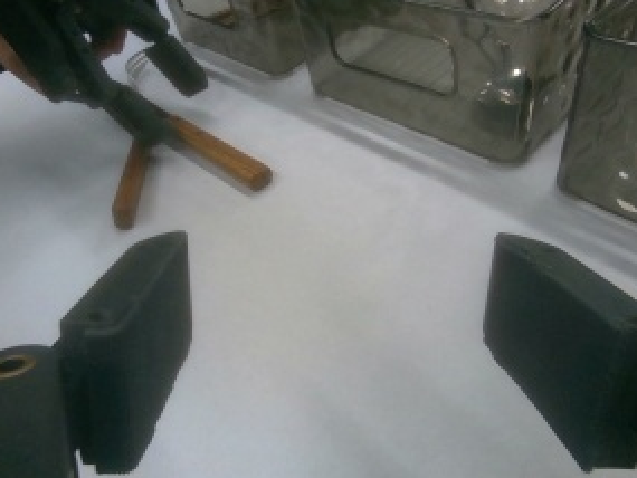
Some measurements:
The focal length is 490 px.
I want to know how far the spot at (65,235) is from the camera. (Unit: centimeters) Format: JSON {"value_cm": 28}
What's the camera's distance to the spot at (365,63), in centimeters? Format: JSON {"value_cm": 27}
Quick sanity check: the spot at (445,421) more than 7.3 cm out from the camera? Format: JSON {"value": true}
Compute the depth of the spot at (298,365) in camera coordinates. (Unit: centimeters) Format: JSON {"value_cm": 19}
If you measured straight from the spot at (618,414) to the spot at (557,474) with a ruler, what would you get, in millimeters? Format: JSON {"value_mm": 99}
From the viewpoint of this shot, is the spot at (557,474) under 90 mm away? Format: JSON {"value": false}
